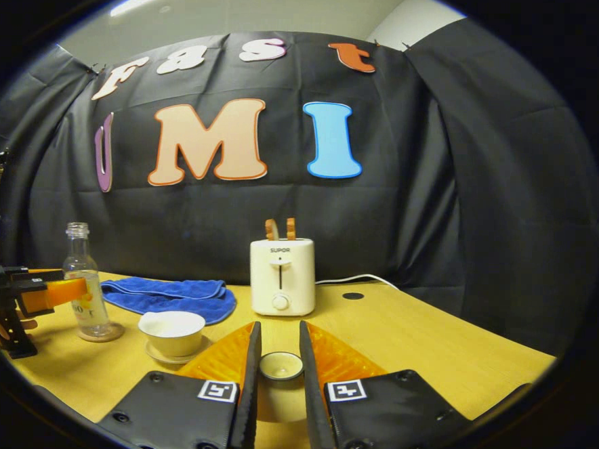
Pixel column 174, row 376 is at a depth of 53 mm.
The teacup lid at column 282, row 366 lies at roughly 99 mm from the camera.
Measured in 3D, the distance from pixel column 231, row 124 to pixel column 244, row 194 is 274 mm.
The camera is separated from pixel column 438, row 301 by 601 mm.
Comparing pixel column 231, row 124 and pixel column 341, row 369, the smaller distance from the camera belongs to pixel column 341, row 369.
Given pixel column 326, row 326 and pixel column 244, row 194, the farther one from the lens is pixel column 244, row 194.
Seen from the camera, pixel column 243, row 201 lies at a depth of 626 mm.
